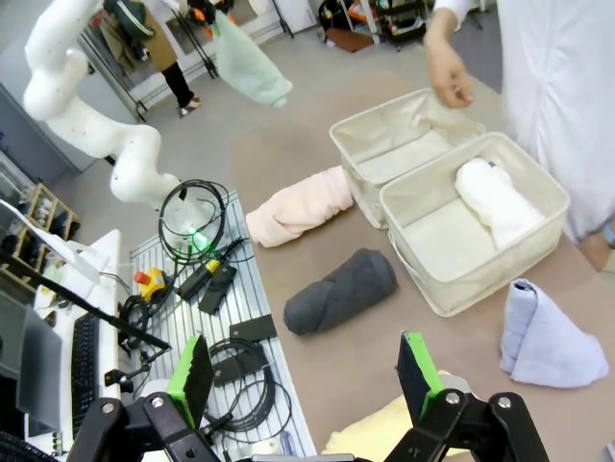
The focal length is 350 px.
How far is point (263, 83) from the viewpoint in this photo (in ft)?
2.31

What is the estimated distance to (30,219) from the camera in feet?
7.99

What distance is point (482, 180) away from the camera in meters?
0.59

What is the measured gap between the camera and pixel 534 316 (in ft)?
1.20

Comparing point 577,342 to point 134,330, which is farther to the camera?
point 134,330

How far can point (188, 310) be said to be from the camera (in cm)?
96.5

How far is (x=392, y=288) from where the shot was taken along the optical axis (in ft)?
1.97

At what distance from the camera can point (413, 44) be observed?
2.70 meters

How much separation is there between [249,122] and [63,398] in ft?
8.07

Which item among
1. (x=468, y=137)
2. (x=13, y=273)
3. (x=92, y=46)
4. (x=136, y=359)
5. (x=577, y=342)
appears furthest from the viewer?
(x=92, y=46)

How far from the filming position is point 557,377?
405 millimetres

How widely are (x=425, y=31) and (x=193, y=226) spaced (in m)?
2.85

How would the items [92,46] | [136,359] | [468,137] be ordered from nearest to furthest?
[468,137], [136,359], [92,46]

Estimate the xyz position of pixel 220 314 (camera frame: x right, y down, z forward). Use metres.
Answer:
(-0.239, 0.203, 0.921)

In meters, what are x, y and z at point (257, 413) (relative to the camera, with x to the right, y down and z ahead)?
(-0.117, 0.395, 0.725)

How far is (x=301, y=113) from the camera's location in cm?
105.8

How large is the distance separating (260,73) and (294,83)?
2458mm

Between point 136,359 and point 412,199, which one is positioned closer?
point 412,199

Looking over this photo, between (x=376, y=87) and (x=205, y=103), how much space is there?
2.87 meters

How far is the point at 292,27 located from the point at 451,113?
3561mm

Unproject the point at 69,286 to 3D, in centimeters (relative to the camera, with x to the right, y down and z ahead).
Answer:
(-94.8, 18.4, 115.4)

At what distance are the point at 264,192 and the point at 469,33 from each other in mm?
2925

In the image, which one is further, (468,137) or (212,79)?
(212,79)
